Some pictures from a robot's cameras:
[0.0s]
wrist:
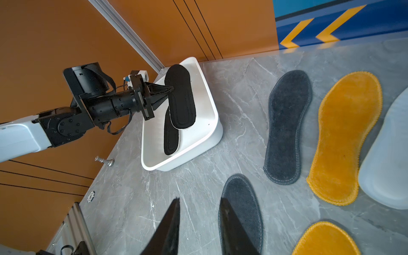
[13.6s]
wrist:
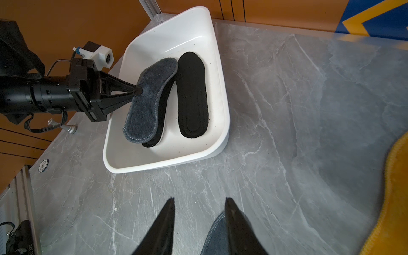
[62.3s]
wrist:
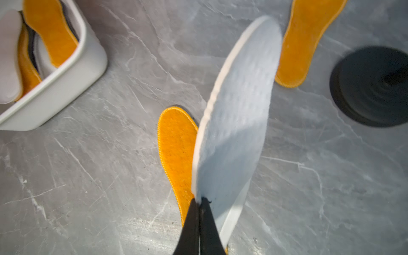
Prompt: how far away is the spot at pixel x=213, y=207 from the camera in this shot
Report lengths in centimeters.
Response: 9.6

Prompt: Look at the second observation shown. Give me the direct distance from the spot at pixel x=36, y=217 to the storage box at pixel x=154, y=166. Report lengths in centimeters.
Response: 43.5

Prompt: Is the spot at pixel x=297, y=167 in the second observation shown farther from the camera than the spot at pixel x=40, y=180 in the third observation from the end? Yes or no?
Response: no

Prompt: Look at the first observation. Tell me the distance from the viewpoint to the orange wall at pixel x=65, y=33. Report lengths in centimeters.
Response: 53.4

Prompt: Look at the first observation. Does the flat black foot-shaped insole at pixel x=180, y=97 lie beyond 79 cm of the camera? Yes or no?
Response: no

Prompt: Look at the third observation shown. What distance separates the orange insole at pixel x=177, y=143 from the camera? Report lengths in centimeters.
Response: 24.2

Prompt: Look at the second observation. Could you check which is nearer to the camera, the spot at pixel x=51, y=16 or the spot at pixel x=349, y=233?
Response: spot at pixel x=349, y=233

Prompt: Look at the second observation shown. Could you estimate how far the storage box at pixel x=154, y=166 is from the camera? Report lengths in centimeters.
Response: 22.5

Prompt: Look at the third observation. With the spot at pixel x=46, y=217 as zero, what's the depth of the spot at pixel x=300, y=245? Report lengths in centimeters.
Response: -5.8

